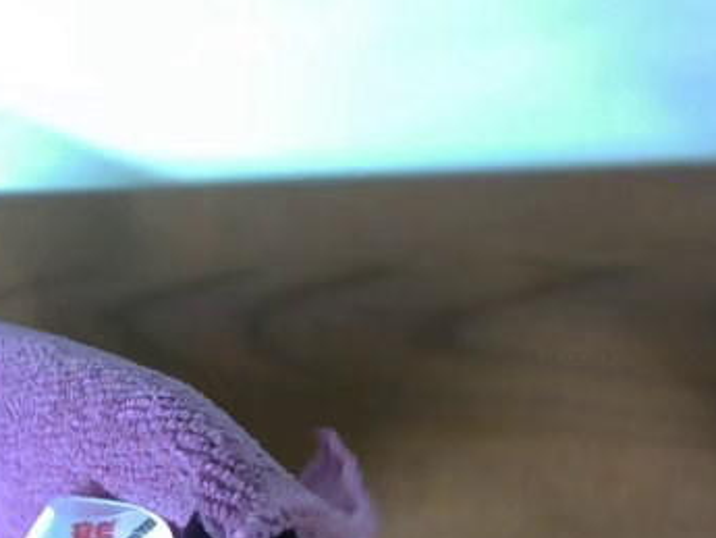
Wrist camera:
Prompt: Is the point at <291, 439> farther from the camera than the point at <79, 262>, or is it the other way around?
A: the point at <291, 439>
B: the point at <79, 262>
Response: B

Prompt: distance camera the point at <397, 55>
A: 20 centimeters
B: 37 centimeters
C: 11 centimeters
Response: B

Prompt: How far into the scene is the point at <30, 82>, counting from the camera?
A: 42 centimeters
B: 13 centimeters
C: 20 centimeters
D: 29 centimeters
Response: A

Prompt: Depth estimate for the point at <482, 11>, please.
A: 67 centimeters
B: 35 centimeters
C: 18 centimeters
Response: B

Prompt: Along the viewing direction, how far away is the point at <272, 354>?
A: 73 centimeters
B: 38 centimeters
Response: B

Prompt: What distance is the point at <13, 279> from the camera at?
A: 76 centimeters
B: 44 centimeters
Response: B

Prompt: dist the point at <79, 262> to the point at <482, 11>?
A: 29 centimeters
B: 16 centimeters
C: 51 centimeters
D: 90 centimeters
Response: A

